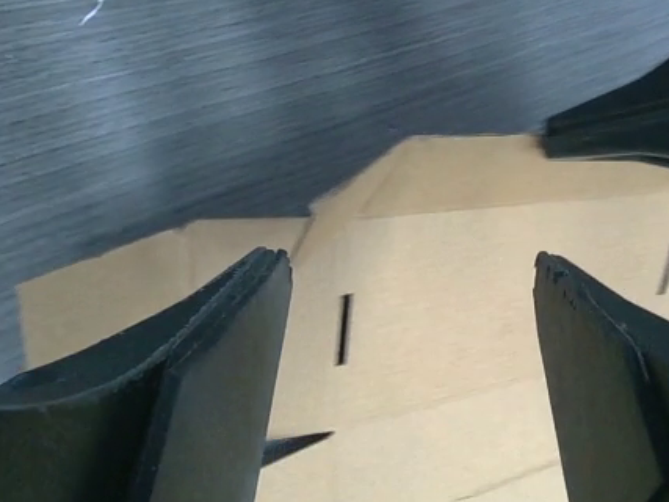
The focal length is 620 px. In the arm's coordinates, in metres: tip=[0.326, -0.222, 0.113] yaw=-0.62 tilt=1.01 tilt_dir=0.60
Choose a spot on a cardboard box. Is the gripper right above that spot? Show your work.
Cardboard box: pixel (434, 469)
Going straight down, the gripper lands at: (312, 252)
Error right in the image ≈ 0.067 m
Error up in the image ≈ -0.097 m
Image right, in the arm's axes = (cos(yaw), sin(yaw)) = (cos(-0.62), sin(-0.62)) = (0.814, -0.581)
Image up, in the arm's axes = (-sin(yaw), cos(yaw)) = (0.581, 0.814)
Move = error right * image right + error up * image up = 0.067 * (0.814, -0.581) + (-0.097) * (0.581, 0.814) = (-0.002, -0.118) m
Goal = tip + move = (0.326, -0.222) + (-0.002, -0.118) = (0.324, -0.340) m
Length of the move = sqrt((-0.002)^2 + (-0.118)^2) = 0.118 m
Lined up (within 0.02 m)? 0.118 >= 0.02, so no
